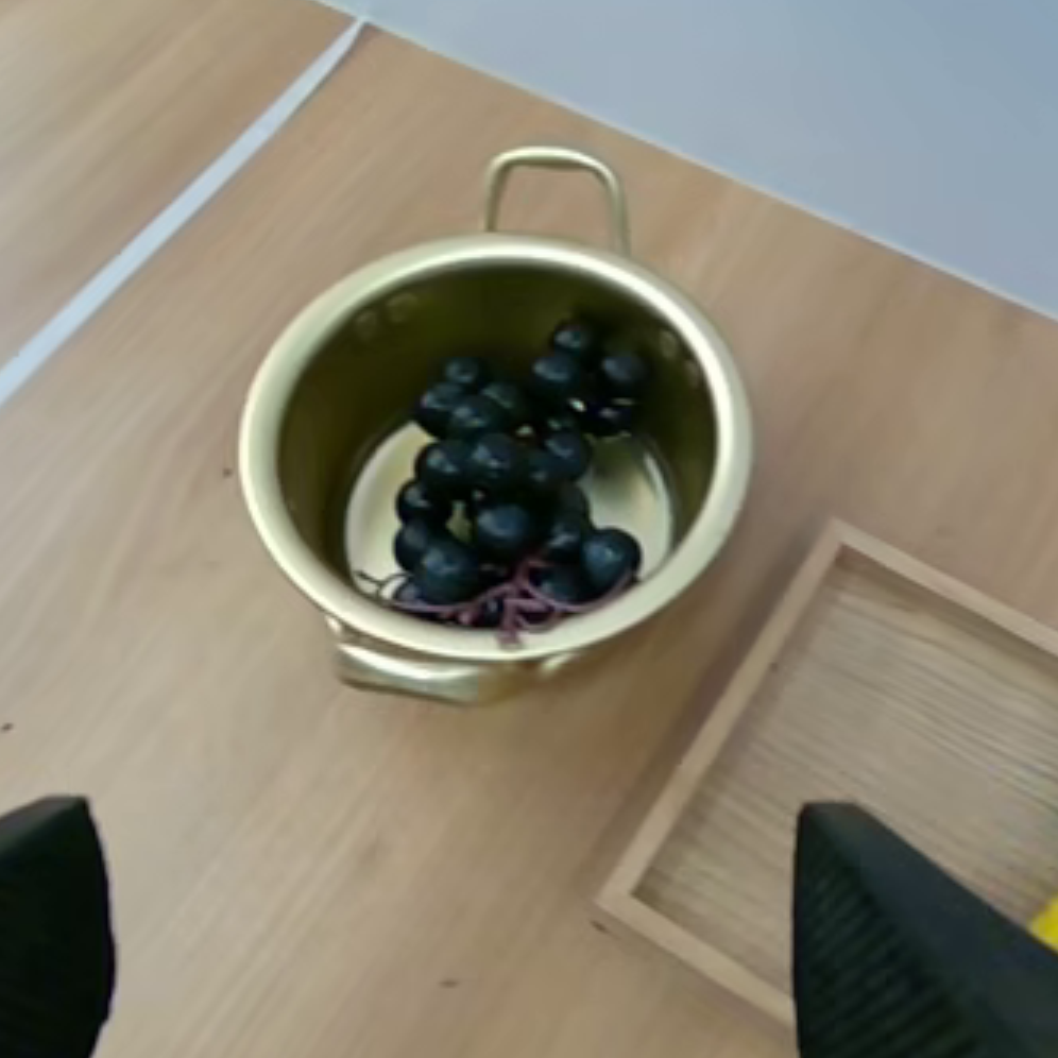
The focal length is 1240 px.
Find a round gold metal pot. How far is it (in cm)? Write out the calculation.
Pixel: (329, 438)
Edge pixels: (287, 574), (692, 310)
Apparent size = sqrt((692 - 287)**2 + (574 - 310)**2) = 483 px
Physical size ~ 16.3 cm
Distance = focal length * physical size / apparent size = 1240 * 16.3 / 483 = 41.8 cm
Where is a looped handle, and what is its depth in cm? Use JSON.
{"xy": [540, 157], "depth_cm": 43.5}
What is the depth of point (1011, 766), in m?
0.41
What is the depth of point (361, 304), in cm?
43.2
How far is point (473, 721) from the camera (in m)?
0.43
